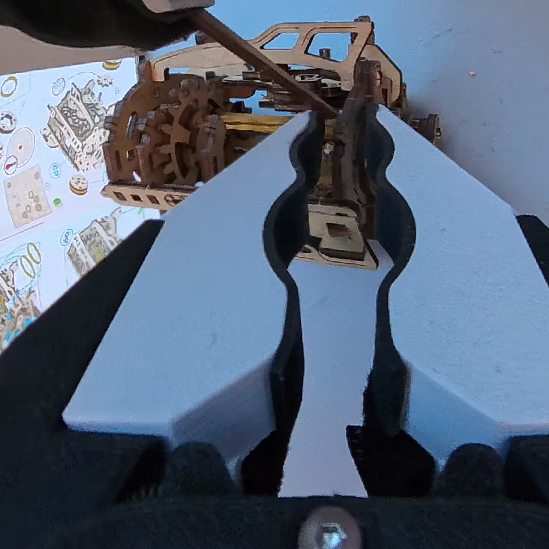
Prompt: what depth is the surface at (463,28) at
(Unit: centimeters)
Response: 18.4 centimeters

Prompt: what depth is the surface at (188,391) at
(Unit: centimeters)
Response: 7.4 centimeters

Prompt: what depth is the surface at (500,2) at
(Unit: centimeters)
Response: 17.6 centimeters

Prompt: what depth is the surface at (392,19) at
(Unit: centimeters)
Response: 19.8 centimeters

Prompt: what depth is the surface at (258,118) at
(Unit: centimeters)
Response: 15.6 centimeters

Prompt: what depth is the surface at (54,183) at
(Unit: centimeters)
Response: 29.1 centimeters

